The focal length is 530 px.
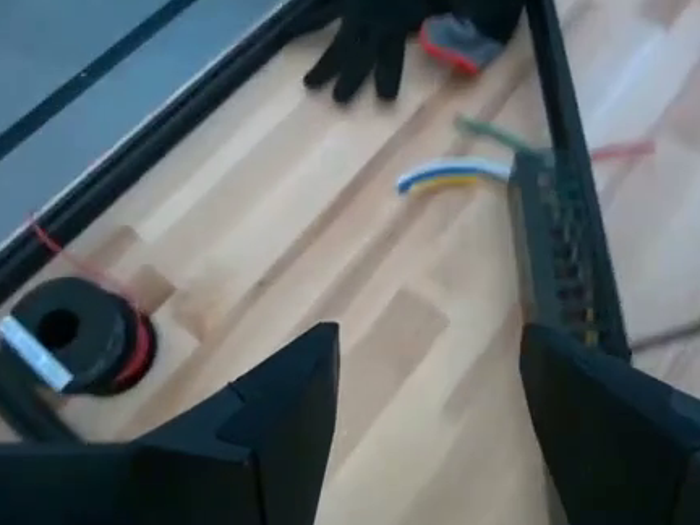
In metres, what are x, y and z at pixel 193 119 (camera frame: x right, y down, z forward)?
(-0.131, -0.121, 0.448)

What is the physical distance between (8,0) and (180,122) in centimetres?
186.6

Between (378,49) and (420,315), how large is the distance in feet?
0.772

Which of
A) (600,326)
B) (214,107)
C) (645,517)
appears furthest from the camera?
(214,107)

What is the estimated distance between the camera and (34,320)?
0.311 metres

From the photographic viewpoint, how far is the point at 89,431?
1.149 feet

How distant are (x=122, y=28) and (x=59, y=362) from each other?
5.709 ft

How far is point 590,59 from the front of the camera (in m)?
0.455

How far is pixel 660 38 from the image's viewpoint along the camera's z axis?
45.8 cm

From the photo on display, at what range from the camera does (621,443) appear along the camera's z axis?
68 mm

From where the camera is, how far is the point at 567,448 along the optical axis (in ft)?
0.274

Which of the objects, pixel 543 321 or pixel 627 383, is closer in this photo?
pixel 627 383

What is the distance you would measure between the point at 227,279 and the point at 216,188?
0.260 feet

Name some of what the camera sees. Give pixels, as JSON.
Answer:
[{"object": "cables", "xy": [454, 174]}]

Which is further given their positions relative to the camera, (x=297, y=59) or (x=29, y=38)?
(x=29, y=38)

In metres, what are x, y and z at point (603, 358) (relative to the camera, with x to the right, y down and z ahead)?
(0.043, 0.016, 0.086)

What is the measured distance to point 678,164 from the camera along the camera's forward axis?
40.4 cm

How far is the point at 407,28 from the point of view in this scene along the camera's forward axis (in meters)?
0.456
